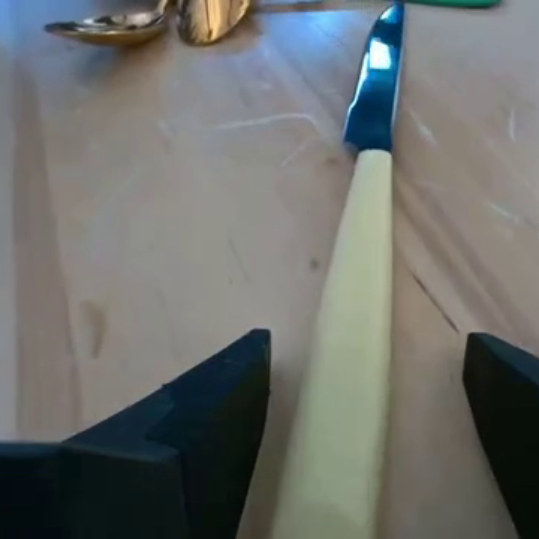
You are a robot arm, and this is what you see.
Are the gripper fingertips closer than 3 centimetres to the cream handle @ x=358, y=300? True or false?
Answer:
True
